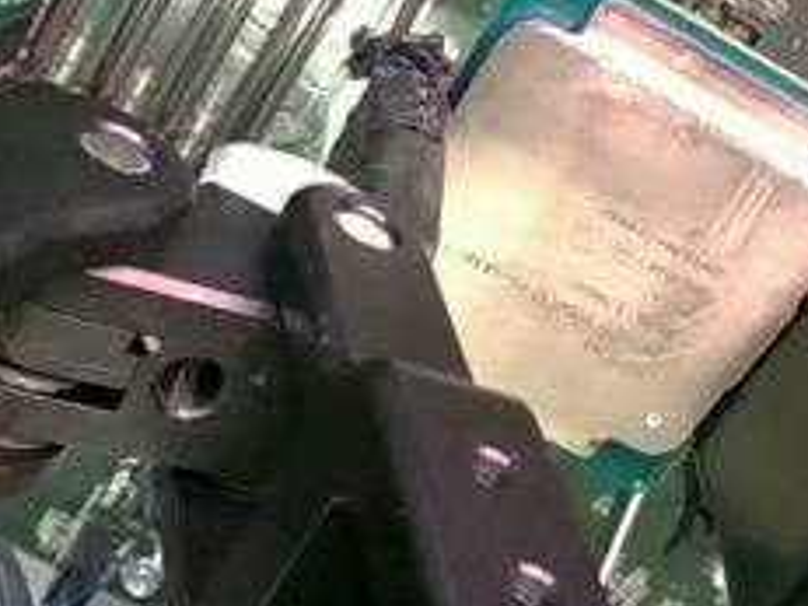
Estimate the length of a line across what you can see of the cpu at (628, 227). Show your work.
Actual size ≈ 4.2 cm
Opposite edges: (450, 118), (781, 322)
Size in the image = √((781 − 450)² + (322 − 118)²) = 389 px
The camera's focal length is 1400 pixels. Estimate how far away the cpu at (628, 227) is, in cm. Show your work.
Depth = focal length × actual size / size in the image = 1400 × 4.2 / 389 = 15.1 cm
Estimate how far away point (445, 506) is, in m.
0.080
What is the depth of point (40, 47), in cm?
19.5
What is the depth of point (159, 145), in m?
0.109
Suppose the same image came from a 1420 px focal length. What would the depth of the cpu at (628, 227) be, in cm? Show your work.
Depth = focal length × actual size / size in the image = 1420 × 4.2 / 389 = 15.3 cm
